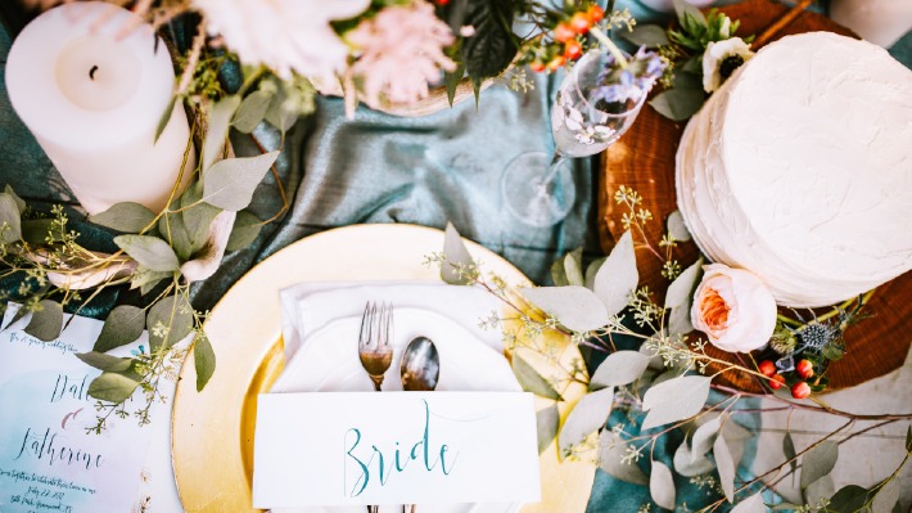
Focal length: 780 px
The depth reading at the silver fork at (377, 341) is 0.617m.
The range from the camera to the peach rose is 0.586m.
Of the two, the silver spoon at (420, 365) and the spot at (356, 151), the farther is the spot at (356, 151).
